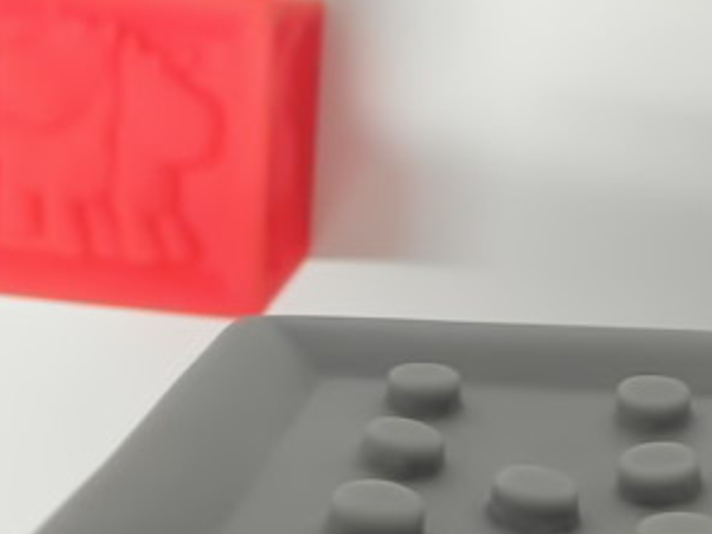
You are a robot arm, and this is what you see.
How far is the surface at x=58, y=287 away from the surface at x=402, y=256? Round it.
Around 7cm.

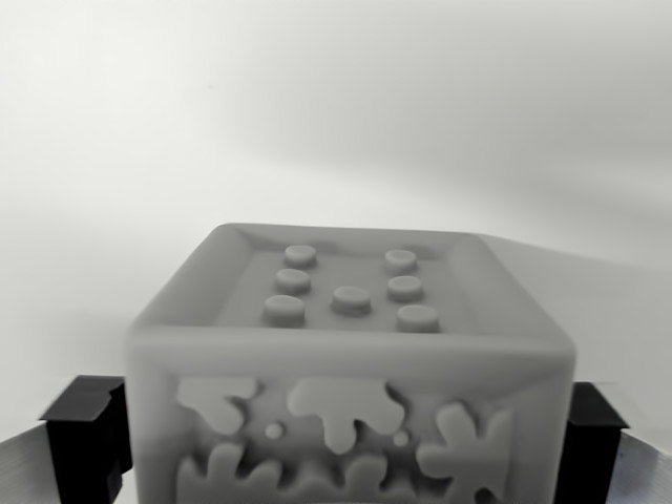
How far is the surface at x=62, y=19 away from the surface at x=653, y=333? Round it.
Around 13cm.

